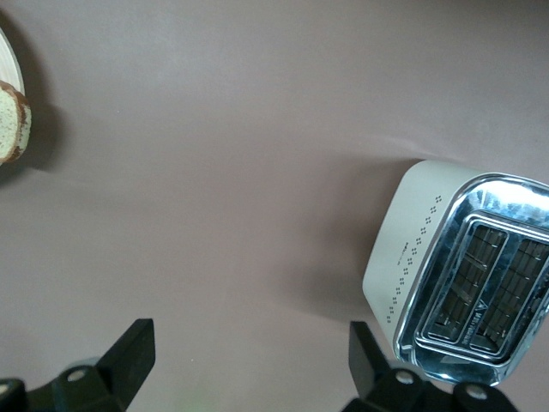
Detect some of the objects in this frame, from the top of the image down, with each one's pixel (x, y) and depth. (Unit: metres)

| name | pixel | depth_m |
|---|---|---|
| bread slice | [15, 109] | 0.435 |
| white toaster | [456, 277] | 0.380 |

